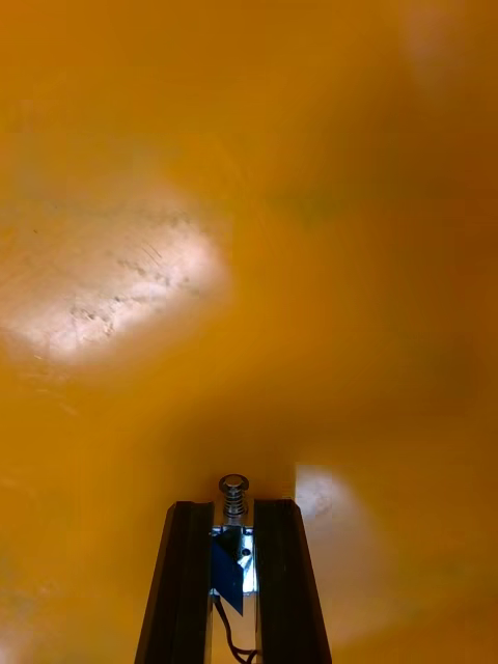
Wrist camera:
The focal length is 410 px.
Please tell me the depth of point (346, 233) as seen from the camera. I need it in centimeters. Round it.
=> It's roughly 9cm from the lens.
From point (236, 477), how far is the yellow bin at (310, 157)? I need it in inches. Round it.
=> ~3in
